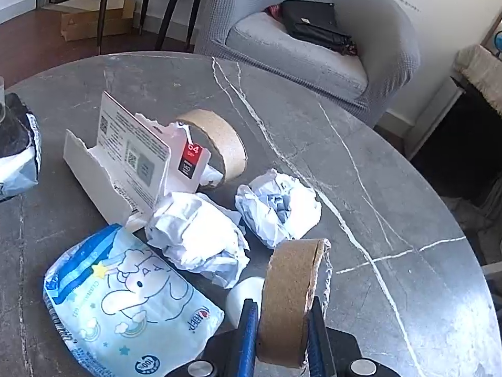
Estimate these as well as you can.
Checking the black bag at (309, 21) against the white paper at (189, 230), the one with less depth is the white paper.
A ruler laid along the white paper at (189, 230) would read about 1.9 inches.
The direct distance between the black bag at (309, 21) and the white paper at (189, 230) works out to 46.3 inches.
